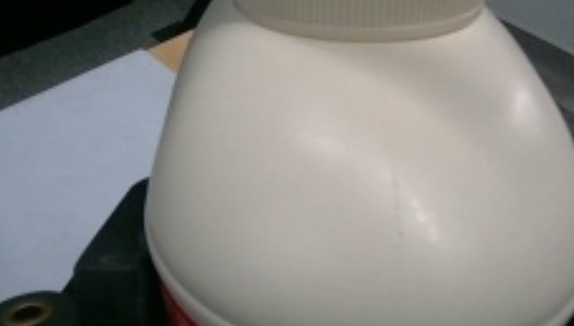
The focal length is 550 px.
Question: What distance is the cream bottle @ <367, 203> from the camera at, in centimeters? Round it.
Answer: 6 centimeters

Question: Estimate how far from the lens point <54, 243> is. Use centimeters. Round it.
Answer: 33 centimeters

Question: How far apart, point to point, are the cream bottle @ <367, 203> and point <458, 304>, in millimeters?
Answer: 14 millimeters

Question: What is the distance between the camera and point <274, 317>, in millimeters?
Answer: 58 millimeters

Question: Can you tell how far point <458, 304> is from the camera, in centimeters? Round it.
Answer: 6 centimeters

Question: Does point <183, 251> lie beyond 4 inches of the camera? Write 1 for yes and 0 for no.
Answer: 0

